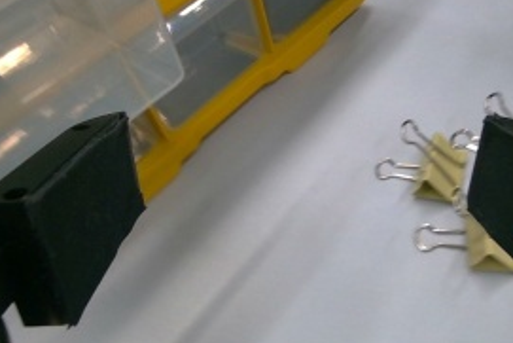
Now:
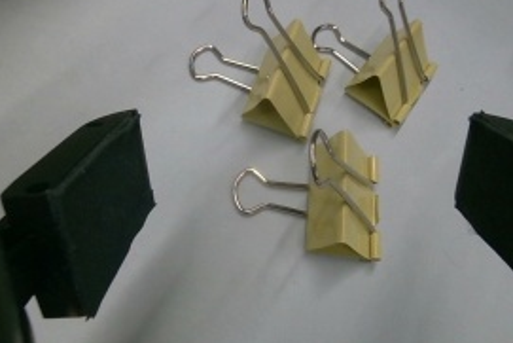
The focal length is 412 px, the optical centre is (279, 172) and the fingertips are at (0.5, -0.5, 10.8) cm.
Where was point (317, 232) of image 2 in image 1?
[473, 253]
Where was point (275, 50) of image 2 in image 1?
[426, 152]
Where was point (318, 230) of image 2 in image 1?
[473, 251]
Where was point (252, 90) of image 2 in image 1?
[417, 179]
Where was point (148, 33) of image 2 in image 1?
[349, 159]
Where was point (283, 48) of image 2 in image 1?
[430, 150]
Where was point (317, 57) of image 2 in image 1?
[456, 152]
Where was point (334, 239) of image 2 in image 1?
[483, 253]
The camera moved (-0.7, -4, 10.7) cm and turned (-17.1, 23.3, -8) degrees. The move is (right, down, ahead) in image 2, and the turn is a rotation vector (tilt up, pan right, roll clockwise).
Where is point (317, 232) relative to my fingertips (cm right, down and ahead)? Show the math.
In image 1: (473, 253)
Lens distortion: small
Corrected for the turn = (473, 253) rotated by (17.1, -23.3, 8) degrees = (287, 138)
Shift in y = 138 - 232 = -94 px
Pixels from centre = 138 - 172 = -34 px
Depth = (focal length · move down - pixels from centre · move ahead) / shift = (412 · (-4) - (-34) · 10.7) / (-94) = (-1648 - (-363.8)) / (-94) = -1284.2 / (-94) = 13.7 cm
Right of the camera = (x - centre x) · depth / focal length = (317 - 279) · 13.7 / 412 = 1.3 cm
Down from the camera = (y - centre y) · depth / focal length = (232 - 172) · 13.7 / 412 = 2.0 cm
Offset = (right, down, depth) - fingertips = (1.3, 2.0, 13.7) - (0.5, -0.5, 10.8) = (0.8, 2.5, 2.9) cm
Between the fingers? no
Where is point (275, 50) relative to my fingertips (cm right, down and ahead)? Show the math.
In image 1: (426, 152)
Lens distortion: small, but there's too little parallax to triangulate reliably
Depth ≈ 15.3 cm
Right of the camera = (x - centre x) · depth / focal length = (275 - 279) · 15.3 / 412 = -0.1 cm
Down from the camera = (y - centre y) · depth / focal length = (50 - 172) · 15.3 / 412 = -4.5 cm
Offset = (right, down, depth) - fingertips = (-0.1, -4.5, 15.3) - (0.5, -0.5, 10.8) = (-0.6, -4.0, 4.5) cm
Between the fingers? no
